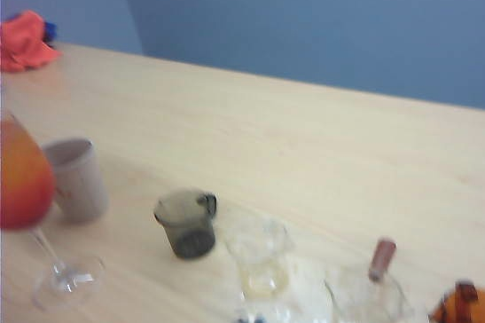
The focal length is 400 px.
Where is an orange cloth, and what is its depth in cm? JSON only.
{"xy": [24, 41], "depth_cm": 98.6}
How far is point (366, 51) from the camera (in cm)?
178.4
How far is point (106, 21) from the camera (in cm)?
228.8
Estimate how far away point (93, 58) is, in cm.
101.3
